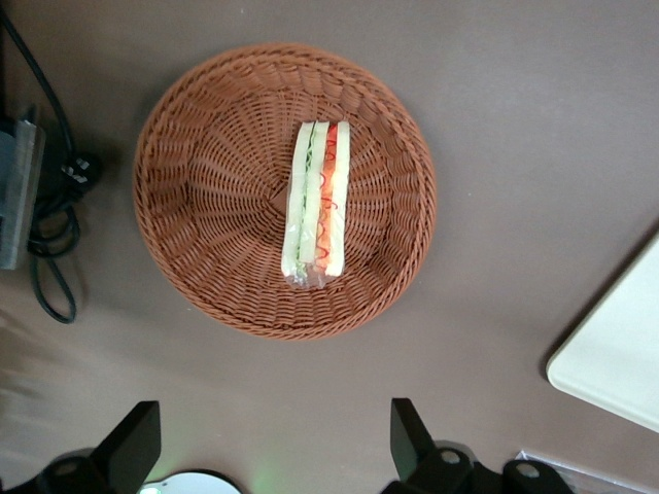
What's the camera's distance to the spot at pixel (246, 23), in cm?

From where the picture was taken, the spot at pixel (246, 23) is about 36.8 cm away.

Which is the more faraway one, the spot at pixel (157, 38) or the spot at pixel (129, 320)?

In terms of distance to the camera, between the spot at pixel (157, 38) and the spot at pixel (129, 320) the larger belongs to the spot at pixel (129, 320).

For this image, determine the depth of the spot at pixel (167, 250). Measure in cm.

From the lens, the spot at pixel (167, 250) is about 41.5 cm away.

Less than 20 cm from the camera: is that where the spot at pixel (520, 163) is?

no

